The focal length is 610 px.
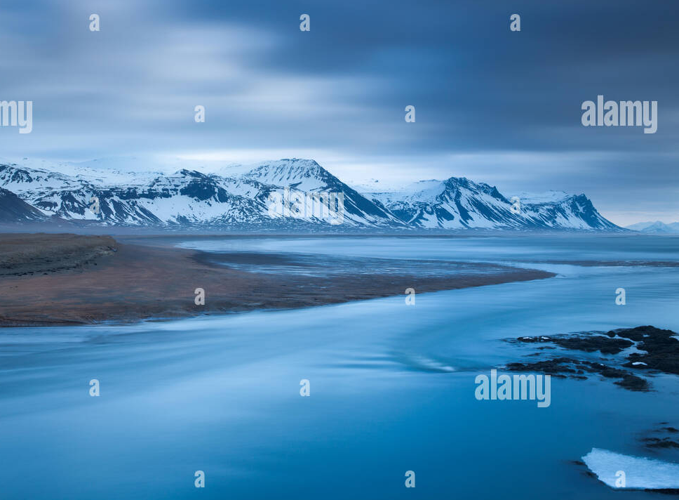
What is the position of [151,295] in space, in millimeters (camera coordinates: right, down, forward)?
(-9565, 2337, 30311)

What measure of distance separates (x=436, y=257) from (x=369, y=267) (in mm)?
25540

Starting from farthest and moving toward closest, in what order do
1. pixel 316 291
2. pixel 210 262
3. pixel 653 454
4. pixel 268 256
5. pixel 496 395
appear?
pixel 268 256, pixel 210 262, pixel 316 291, pixel 496 395, pixel 653 454

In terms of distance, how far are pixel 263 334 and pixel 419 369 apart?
22.7ft

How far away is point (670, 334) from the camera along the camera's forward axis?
77.0ft

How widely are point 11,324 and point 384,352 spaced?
14031 mm

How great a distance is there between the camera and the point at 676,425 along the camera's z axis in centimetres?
1307

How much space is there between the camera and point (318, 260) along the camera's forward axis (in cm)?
6588

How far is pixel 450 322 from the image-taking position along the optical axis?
2719 centimetres

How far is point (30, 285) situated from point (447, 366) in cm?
2272

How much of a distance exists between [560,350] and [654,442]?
912 centimetres

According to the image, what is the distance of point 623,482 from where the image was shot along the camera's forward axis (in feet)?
33.6

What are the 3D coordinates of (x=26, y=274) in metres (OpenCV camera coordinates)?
(-18.51, 1.48, 34.86)

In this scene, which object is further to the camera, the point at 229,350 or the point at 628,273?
the point at 628,273

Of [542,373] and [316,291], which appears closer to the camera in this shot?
[542,373]

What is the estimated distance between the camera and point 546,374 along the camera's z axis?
1755cm

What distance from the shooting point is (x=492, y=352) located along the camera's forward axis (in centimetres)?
2099

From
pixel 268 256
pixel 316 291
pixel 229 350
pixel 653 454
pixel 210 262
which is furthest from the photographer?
pixel 268 256

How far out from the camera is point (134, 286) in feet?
109

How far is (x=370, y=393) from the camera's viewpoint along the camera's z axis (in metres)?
16.2

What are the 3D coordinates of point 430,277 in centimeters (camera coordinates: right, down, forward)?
(698, 213, 4726)

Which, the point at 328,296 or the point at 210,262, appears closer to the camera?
the point at 328,296

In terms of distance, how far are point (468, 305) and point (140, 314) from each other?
16778 mm
